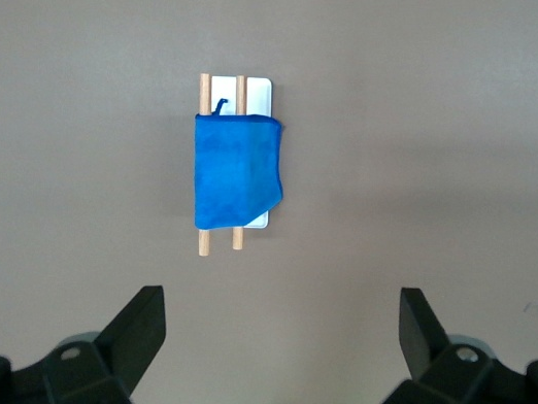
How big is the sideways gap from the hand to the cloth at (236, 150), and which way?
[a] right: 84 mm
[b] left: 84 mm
[b]
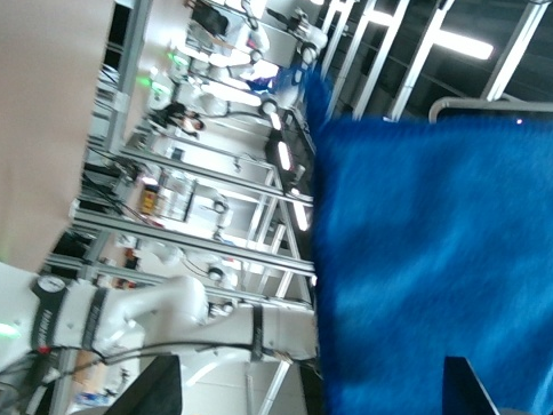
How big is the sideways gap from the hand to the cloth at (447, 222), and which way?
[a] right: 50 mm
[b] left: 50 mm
[a]
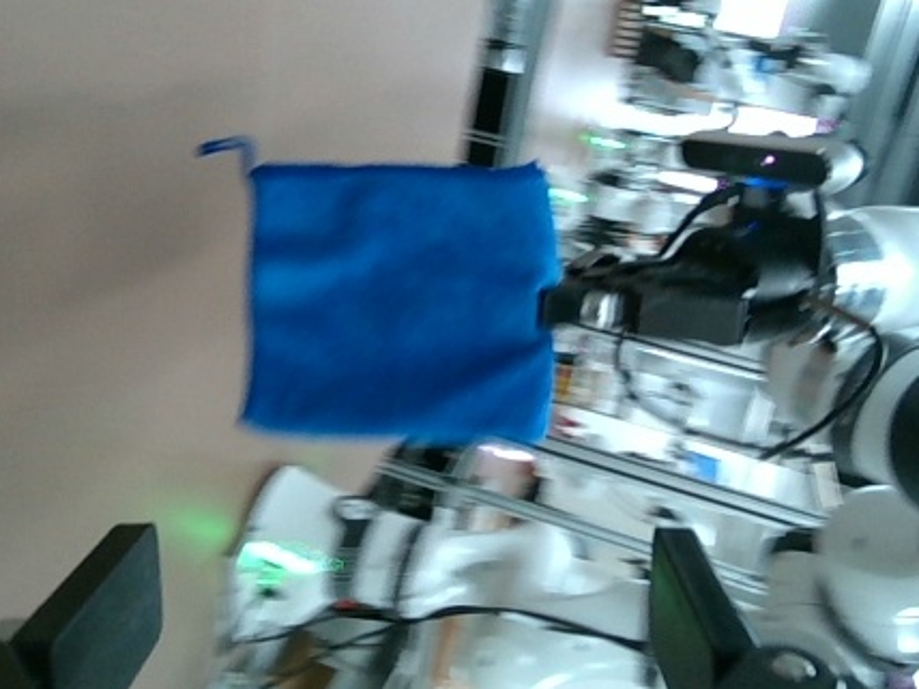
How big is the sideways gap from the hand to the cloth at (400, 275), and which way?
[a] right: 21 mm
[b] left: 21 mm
[b]
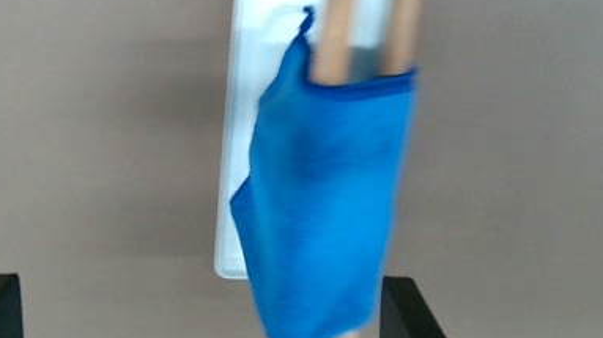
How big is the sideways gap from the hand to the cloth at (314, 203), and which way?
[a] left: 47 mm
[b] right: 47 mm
[b]
